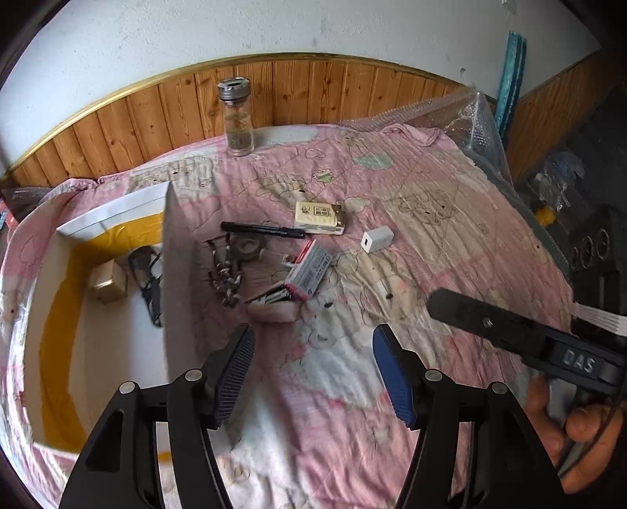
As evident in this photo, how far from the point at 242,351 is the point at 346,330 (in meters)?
0.21

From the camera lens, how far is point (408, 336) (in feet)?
0.93

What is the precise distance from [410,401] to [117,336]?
1.190 ft

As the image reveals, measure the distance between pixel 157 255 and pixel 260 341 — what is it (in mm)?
211

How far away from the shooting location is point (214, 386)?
6.9 cm

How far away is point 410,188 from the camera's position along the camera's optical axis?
0.47 metres

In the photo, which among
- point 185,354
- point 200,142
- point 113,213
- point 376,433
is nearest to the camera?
point 185,354

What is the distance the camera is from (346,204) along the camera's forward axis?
41.9 centimetres

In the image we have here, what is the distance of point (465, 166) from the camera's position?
22.19 inches

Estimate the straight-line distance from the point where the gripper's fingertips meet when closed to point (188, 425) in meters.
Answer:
0.09

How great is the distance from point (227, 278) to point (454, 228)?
16.22 inches

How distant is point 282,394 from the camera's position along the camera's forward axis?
0.24 meters

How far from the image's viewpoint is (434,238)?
0.39 metres

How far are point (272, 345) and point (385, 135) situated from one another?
2.140 feet

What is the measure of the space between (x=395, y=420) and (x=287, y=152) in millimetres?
553

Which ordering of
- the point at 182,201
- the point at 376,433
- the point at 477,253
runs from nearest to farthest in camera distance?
1. the point at 376,433
2. the point at 477,253
3. the point at 182,201

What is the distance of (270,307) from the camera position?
0.905 ft

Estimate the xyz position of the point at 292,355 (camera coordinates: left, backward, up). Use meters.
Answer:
(0.024, -0.264, -0.104)

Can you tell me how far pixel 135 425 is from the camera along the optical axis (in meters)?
0.04

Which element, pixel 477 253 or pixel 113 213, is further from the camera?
pixel 477 253

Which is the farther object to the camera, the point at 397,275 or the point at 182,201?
the point at 182,201

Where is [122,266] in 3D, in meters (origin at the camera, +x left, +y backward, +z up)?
(0.309, -0.299, -0.001)

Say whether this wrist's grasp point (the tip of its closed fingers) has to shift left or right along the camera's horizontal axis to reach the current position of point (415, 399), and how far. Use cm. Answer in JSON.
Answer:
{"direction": "right", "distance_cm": 3.4}

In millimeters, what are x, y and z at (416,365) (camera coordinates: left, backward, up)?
(-40, -80, -38)

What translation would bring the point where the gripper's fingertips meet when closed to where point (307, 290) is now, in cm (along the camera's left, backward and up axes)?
(0.7, -16.7, 0.4)

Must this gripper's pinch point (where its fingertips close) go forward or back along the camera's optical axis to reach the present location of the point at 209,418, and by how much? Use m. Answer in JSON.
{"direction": "back", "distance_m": 0.072}

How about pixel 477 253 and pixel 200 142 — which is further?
pixel 200 142
